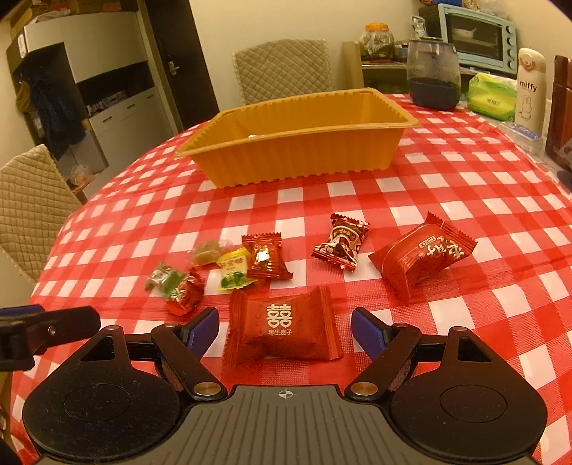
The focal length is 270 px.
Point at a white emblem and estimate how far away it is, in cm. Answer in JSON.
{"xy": [279, 316], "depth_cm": 14.6}
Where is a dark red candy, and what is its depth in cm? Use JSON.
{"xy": [341, 241], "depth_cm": 19.5}
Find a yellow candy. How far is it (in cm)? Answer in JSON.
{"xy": [232, 268], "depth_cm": 20.3}
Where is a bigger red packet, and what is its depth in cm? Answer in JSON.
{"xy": [423, 259], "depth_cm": 15.4}
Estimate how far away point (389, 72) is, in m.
1.121
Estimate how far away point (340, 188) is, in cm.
27.8
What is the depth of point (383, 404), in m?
0.054
